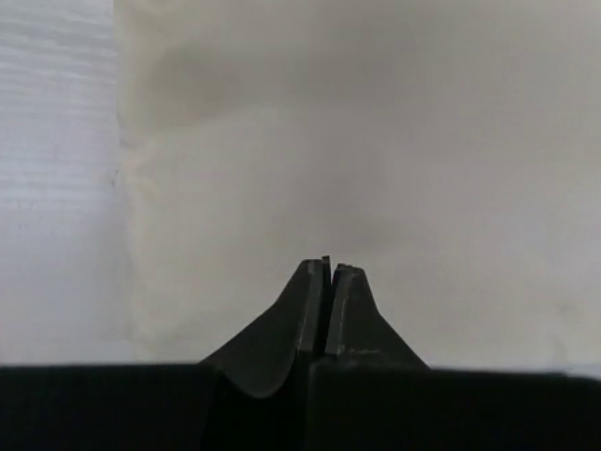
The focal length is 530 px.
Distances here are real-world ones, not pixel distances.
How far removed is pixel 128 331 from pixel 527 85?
19.6 cm

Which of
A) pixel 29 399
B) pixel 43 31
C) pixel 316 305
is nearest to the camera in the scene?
pixel 29 399

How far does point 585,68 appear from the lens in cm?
19.8

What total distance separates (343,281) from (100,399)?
95 millimetres

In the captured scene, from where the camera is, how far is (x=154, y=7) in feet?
0.570

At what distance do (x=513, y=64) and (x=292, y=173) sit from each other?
3.71 inches

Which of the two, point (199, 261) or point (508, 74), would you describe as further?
point (199, 261)

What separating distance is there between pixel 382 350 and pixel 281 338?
18 millimetres

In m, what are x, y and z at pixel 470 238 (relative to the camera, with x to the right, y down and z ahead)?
(0.076, 0.006, 0.232)

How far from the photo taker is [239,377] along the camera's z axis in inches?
2.91

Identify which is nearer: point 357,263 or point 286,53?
point 286,53

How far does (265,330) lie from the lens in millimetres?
97

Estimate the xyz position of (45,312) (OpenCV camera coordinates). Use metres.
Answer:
(-0.105, 0.036, 0.229)

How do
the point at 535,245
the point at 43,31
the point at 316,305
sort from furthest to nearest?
1. the point at 535,245
2. the point at 43,31
3. the point at 316,305

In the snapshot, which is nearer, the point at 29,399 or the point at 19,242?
the point at 29,399

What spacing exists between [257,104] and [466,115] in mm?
81

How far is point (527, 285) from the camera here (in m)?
0.251

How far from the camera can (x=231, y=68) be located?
0.600 feet

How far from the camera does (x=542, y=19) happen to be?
0.613 feet

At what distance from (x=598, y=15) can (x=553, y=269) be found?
0.118 meters

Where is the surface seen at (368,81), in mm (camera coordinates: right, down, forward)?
(25, -52, 191)

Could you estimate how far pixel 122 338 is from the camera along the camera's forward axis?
241 millimetres

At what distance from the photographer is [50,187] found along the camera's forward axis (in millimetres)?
201
